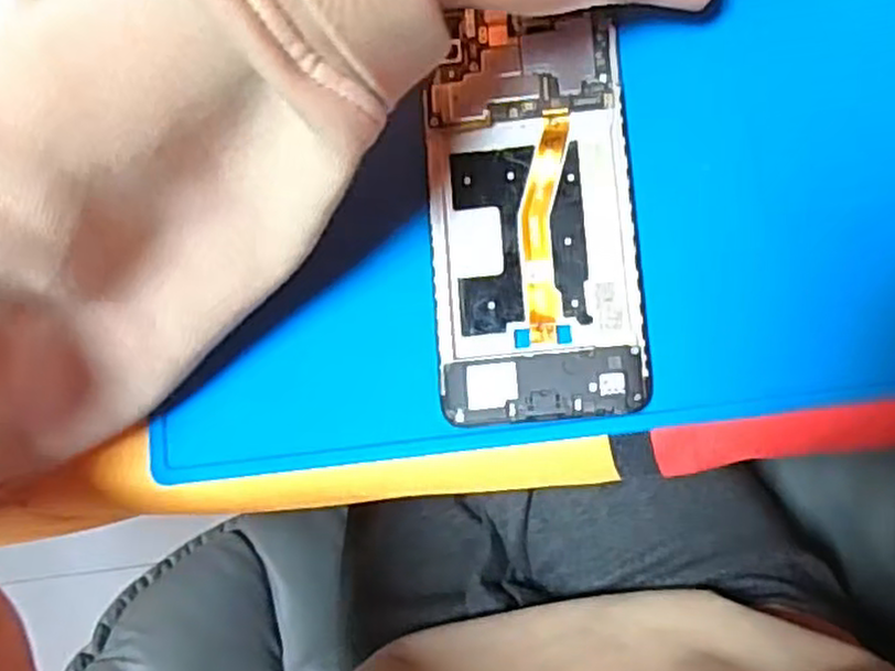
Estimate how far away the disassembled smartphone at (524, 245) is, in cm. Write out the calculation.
Opposite edges: (510, 17), (537, 423)
Actual size across the view ≈ 14.2 cm
Size in the image = √((537 - 510)² + (423 - 17)²) = 407 px
Focal length ≈ 790 px
Distance = focal length · actual size / size in the image = 790 · 14.2 / 407 = 27.6 cm
